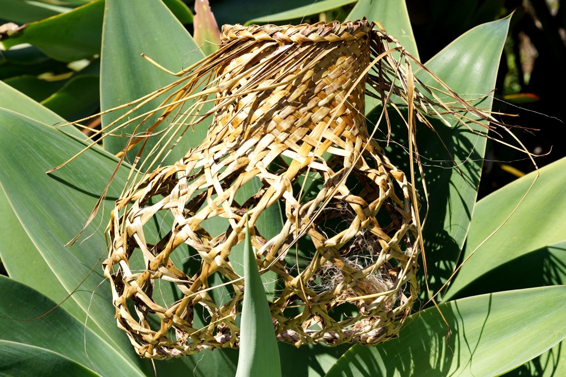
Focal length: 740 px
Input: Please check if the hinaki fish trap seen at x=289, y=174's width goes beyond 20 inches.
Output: no
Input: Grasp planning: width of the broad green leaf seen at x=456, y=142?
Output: approximately 5.0 inches
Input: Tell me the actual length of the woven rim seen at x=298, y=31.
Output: approximately 5.4 inches
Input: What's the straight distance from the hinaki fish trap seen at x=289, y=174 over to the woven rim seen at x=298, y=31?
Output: approximately 5.2 inches
